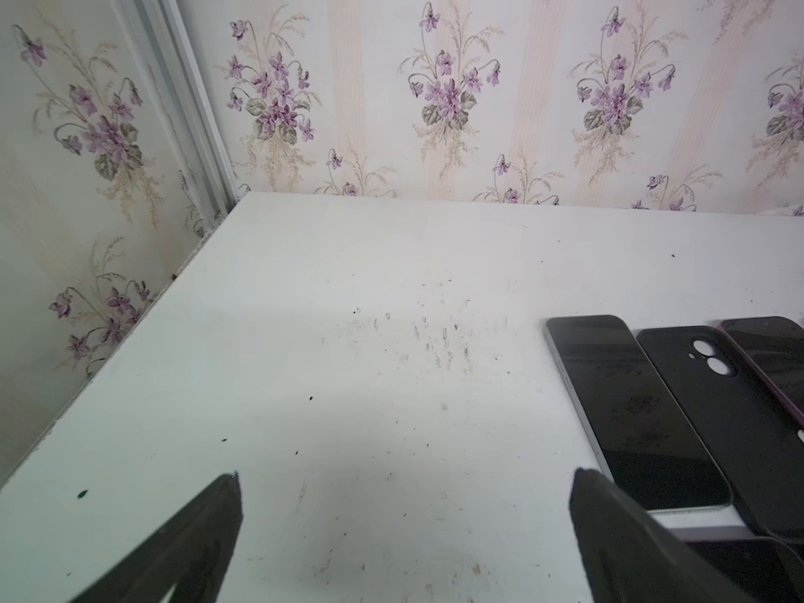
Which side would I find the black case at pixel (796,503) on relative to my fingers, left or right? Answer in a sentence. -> To center on the black case at pixel (796,503), the arm must translate right.
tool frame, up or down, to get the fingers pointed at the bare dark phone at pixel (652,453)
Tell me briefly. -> Go down.
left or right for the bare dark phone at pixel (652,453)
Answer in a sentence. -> To reach the bare dark phone at pixel (652,453), the hand has to go right.
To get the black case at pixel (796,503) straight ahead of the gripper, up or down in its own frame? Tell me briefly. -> It's down in the gripper's frame.
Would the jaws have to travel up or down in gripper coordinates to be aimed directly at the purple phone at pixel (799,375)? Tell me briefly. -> It's down.
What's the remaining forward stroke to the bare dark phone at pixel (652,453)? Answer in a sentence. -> The remaining forward travel before the fingers are even with the bare dark phone at pixel (652,453) is 3.7 inches.
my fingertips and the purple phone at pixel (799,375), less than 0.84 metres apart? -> Yes
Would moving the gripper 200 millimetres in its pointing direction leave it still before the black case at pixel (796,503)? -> No
